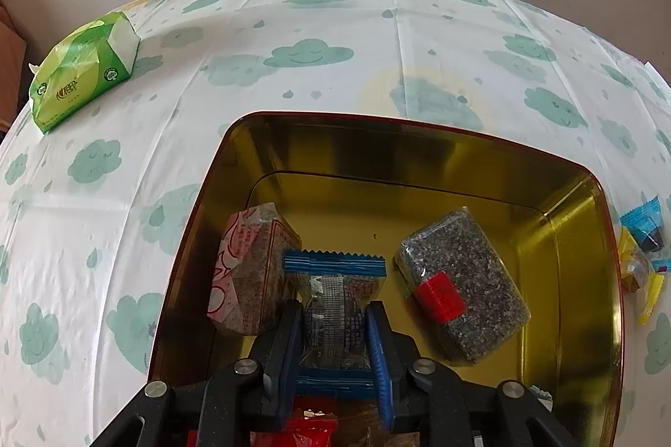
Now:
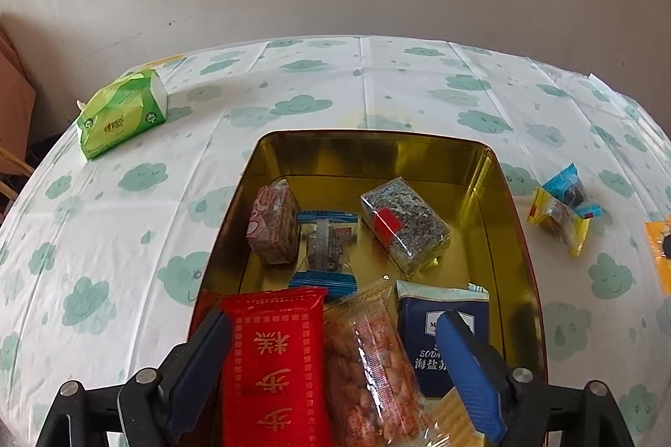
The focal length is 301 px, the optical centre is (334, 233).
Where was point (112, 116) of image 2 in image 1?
[65, 78]
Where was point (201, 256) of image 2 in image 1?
[156, 301]
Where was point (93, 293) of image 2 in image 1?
[44, 328]
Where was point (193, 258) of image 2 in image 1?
[147, 303]
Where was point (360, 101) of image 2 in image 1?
[394, 54]
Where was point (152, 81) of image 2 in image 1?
[115, 27]
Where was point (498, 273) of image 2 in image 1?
[566, 362]
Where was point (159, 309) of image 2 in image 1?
[113, 369]
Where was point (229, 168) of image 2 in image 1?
[198, 153]
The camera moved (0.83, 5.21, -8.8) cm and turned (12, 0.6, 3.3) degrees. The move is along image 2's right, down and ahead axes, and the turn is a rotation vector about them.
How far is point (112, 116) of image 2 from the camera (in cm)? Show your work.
Match in image 1: (65, 78)
Lens distortion: too large to triangulate
Depth ≈ 28.9 cm
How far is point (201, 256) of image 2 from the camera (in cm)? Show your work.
Match in image 1: (156, 301)
Lens distortion: too large to triangulate
Depth ≈ 21.4 cm
